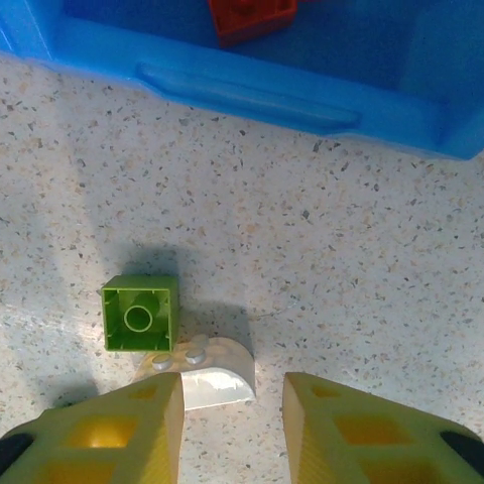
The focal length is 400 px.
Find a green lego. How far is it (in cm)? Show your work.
Position in the image: (139, 314)
Edges: (140, 275), (140, 351)
Span in pixels = 351 - 275 = 76 px
Real span ≈ 3.5 cm
Depth = focal length * real span / span in pixels = 400 * 3.5 / 76 = 18.4 cm
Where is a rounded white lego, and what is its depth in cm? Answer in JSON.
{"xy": [206, 374], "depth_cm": 17.5}
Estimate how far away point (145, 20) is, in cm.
17.1
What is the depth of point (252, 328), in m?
0.203
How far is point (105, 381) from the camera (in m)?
0.213
